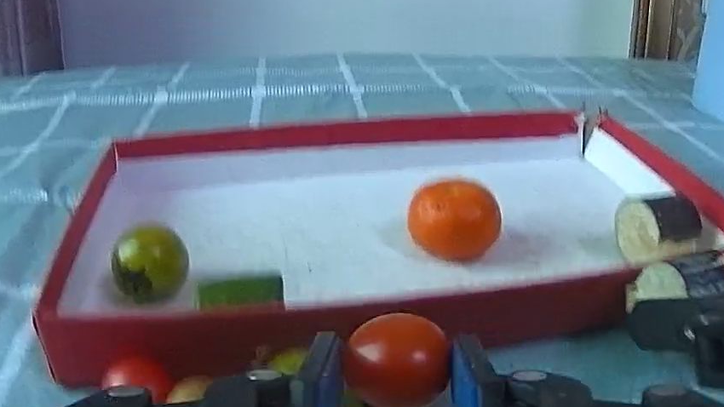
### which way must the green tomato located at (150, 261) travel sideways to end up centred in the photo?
right

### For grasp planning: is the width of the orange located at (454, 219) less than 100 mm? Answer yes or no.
yes

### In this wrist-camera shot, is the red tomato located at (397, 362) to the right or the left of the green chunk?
right

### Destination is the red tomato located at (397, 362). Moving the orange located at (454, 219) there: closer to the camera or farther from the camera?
closer

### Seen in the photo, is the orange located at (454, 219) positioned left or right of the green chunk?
right

